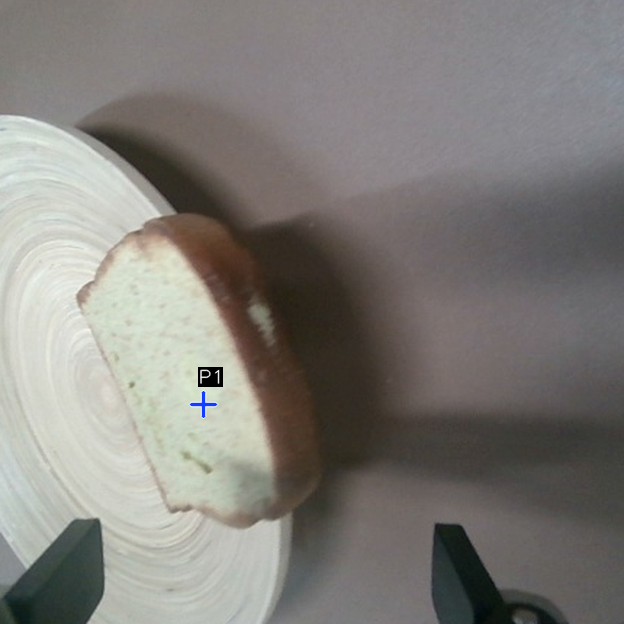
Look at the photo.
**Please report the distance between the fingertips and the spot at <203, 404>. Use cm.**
5.1

